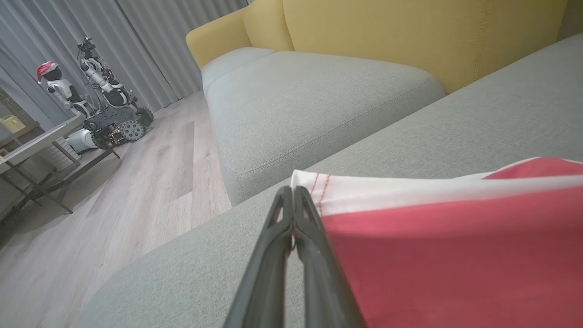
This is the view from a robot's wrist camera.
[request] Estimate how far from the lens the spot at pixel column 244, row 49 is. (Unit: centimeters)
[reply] 196.0
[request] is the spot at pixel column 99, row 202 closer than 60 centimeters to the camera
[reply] No
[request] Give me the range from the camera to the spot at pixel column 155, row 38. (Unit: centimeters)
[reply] 265.9
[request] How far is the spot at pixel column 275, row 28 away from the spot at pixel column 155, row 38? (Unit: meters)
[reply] 2.132
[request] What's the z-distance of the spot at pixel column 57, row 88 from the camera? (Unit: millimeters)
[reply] 2270
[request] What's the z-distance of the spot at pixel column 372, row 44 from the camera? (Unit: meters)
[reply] 0.706
